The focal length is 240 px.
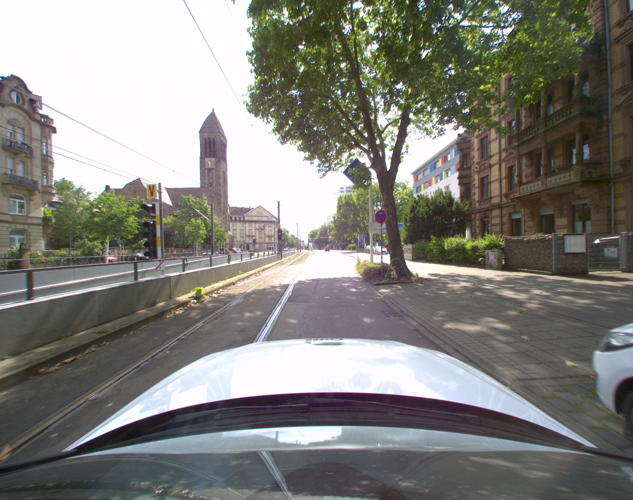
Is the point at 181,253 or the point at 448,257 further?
the point at 181,253

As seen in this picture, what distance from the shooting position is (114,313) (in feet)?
15.3

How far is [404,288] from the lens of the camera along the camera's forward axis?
8426 mm

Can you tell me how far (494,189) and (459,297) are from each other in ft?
61.1

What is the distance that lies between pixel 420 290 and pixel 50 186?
40.8 m

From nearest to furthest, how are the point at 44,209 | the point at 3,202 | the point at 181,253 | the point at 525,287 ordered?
the point at 525,287 < the point at 3,202 < the point at 44,209 < the point at 181,253

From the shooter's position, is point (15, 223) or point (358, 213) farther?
point (358, 213)

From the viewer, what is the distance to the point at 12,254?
24.2 m

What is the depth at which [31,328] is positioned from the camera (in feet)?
10.9

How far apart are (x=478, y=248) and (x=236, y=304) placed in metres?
13.9

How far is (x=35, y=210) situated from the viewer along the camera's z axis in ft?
86.1

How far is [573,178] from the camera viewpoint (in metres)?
13.0

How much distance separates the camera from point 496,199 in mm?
20011

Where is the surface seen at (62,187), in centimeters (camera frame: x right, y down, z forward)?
(-4673, -1097, 4285)

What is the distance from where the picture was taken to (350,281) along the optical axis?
10831 millimetres

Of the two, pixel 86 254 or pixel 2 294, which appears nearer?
pixel 2 294

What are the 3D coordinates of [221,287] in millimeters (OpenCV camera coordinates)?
(-3648, 1432, 8711)

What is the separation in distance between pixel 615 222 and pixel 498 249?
20.3ft

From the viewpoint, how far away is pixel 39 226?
26.6 m

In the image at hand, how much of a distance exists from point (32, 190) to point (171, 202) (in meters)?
45.7

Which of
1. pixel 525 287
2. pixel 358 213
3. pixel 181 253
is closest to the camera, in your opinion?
pixel 525 287

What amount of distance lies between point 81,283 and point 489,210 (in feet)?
94.5

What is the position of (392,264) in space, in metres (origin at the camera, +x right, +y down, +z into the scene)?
(3.33, 0.74, 10.99)
